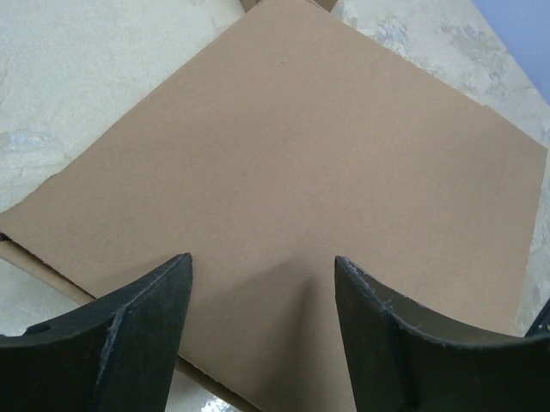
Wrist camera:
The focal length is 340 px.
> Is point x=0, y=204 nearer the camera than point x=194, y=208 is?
No.
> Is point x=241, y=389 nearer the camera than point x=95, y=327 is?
No.
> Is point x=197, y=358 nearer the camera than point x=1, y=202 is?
Yes.
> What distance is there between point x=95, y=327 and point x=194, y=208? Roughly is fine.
Approx. 95mm.
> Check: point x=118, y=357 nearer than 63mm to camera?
No.
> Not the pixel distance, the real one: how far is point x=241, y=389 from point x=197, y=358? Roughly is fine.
Approx. 23mm.
